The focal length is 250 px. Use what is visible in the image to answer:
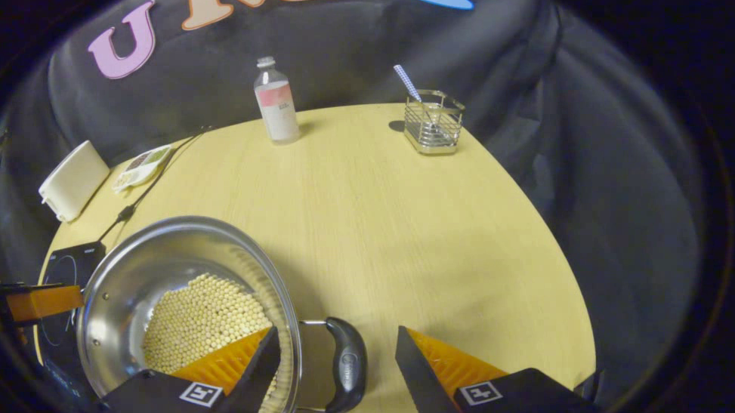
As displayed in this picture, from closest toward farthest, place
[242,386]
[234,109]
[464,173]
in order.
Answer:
1. [242,386]
2. [464,173]
3. [234,109]

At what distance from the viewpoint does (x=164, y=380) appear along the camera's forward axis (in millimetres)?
44

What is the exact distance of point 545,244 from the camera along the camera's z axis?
272 millimetres

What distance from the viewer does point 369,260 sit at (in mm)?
254

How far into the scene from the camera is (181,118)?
48.6cm

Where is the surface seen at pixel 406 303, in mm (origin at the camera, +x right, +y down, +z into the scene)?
(40, 106, 217)

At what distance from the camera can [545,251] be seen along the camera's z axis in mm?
262

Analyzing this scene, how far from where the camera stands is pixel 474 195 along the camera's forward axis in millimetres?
334

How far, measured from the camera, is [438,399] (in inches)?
2.53

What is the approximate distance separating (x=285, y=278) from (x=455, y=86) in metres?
0.667

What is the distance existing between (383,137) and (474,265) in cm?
31.6

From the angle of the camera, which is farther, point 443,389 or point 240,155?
point 240,155

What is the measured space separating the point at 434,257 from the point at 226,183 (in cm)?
34.6

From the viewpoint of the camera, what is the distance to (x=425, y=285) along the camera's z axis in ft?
0.763

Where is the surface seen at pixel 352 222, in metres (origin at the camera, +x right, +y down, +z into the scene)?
(-0.018, 0.022, 0.295)

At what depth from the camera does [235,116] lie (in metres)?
0.542

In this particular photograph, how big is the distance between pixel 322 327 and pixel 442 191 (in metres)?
0.256

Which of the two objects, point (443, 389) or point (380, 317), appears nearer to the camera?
point (443, 389)

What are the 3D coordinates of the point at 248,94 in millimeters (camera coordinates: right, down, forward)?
(-287, -340, 507)

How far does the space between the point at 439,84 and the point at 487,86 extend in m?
0.155

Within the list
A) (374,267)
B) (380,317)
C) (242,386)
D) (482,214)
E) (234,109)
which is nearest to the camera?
(242,386)

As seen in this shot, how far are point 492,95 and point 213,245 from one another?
780 mm

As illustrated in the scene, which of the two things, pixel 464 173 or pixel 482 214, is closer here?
pixel 482 214
